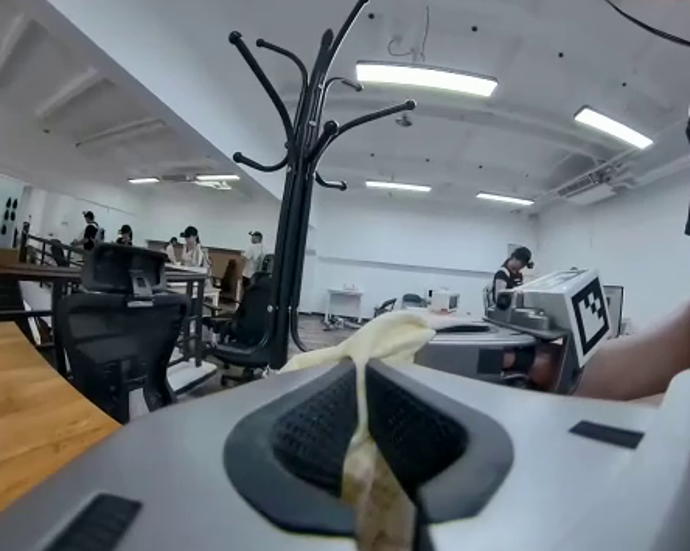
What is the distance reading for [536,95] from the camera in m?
1.877

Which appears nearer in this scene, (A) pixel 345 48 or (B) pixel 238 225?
(A) pixel 345 48

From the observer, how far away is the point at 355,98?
2533mm

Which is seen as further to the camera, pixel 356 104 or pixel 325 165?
pixel 325 165

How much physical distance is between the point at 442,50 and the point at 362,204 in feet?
11.434

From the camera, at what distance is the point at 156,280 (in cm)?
80.5

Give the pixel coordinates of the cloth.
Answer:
[358, 440]

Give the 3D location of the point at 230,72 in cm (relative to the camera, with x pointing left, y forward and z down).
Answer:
(116.4, 168.3, -197.2)

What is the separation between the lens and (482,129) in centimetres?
268.7

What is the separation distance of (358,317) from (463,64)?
15.478ft

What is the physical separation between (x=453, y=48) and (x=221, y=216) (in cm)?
522.6

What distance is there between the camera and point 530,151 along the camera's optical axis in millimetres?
2839

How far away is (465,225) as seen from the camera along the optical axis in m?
4.819

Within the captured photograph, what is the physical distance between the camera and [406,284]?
16.337ft

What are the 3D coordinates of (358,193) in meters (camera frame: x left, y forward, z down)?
(-0.292, 5.039, -1.854)

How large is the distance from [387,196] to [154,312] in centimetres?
495.7

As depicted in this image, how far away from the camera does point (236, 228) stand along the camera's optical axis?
4.926m

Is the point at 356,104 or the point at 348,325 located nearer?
the point at 356,104
